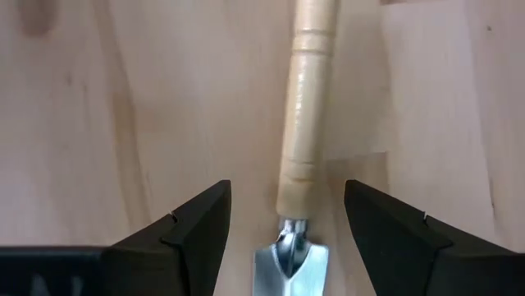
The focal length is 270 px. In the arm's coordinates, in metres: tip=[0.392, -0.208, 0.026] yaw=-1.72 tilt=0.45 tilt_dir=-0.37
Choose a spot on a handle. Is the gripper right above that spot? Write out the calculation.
Handle: at (294, 186)
Spot straight below the gripper: (286, 195)
Gap right in the picture ≈ 0.002 m
Gap up in the picture ≈ 0.004 m
Picture right, in the arm's axes = (cos(yaw), sin(yaw)) = (cos(-1.72), sin(-1.72)) = (-0.149, -0.989)
Picture up, in the arm's axes = (-sin(yaw), cos(yaw)) = (0.989, -0.149)
Move = gap right × picture right + gap up × picture up = 0.002 × (-0.149, -0.989) + 0.004 × (0.989, -0.149) = (0.004, -0.003) m
Target = tip + move = (0.392, -0.208) + (0.004, -0.003) = (0.396, -0.211) m
Distance to move = √(0.004² + (-0.003)²) = 0.005 m
Lined up (within 0.02 m)? 0.005 < 0.02, so yes
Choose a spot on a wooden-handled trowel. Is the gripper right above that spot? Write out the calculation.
Wooden-handled trowel: at (290, 262)
Spot straight below the gripper: (286, 195)
Gap right in the picture ≈ 0.003 m
Gap up in the picture ≈ -0.031 m
Picture right, in the arm's axes = (cos(yaw), sin(yaw)) = (cos(-1.72), sin(-1.72)) = (-0.149, -0.989)
Picture up, in the arm's axes = (-sin(yaw), cos(yaw)) = (0.989, -0.149)
Move = gap right × picture right + gap up × picture up = 0.003 × (-0.149, -0.989) + (-0.031) × (0.989, -0.149) = (-0.031, 0.002) m
Target = tip + move = (0.392, -0.208) + (-0.031, 0.002) = (0.361, -0.206) m
Distance to move = √((-0.031)² + 0.002²) = 0.031 m
Lined up (within 0.02 m)? 0.031 ≥ 0.02, so no
